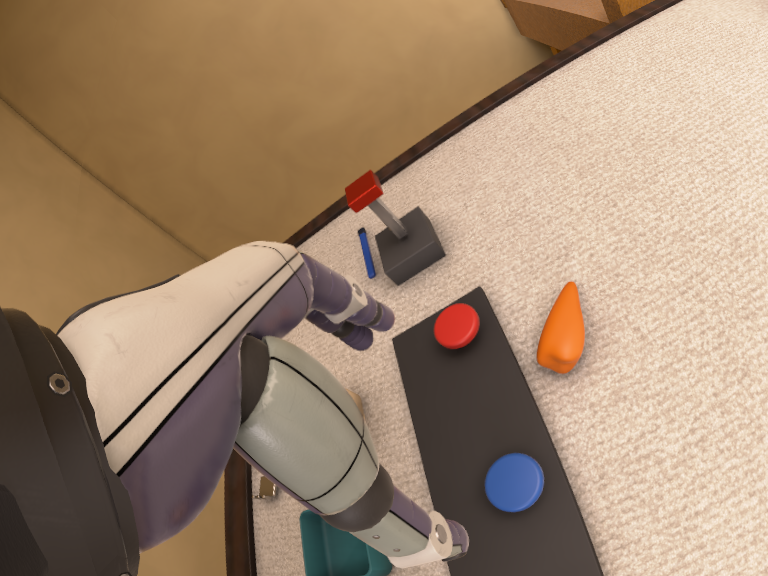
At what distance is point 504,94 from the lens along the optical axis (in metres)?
0.647

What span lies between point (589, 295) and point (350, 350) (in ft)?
1.060

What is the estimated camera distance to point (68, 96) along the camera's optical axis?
4.712ft

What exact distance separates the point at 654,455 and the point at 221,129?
6.965 feet

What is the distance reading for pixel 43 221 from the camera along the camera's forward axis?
136.9 centimetres

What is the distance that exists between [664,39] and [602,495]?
0.731 metres

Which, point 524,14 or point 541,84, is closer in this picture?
point 541,84

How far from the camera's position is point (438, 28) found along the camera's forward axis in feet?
5.414

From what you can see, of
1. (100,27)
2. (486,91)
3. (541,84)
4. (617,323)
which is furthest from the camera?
(486,91)

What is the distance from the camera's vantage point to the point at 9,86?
1252 mm

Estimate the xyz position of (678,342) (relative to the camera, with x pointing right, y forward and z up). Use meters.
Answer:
(0.272, 0.293, -0.050)

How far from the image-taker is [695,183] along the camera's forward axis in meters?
0.350

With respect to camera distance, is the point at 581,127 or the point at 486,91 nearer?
the point at 581,127

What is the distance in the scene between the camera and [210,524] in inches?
54.48

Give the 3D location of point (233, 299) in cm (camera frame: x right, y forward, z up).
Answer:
(-3.4, 8.4, -0.3)

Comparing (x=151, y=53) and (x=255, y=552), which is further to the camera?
(x=151, y=53)

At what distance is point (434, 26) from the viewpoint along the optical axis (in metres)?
1.641

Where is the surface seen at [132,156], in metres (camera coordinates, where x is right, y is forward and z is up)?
(-1.378, 1.783, 0.721)

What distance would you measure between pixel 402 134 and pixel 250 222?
1.023m

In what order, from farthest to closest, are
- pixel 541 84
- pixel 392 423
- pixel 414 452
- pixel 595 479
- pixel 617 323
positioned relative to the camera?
1. pixel 541 84
2. pixel 392 423
3. pixel 414 452
4. pixel 617 323
5. pixel 595 479

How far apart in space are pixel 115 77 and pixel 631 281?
2.214 metres

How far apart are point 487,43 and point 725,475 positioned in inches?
82.51

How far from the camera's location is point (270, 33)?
1.536 meters
